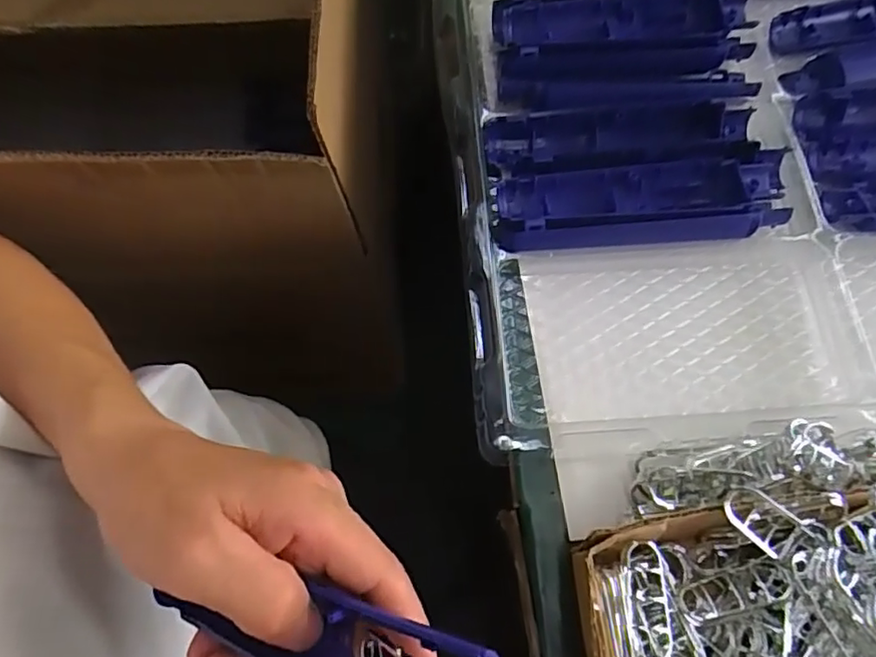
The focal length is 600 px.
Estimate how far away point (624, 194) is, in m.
0.350
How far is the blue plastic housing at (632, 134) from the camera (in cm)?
38.4
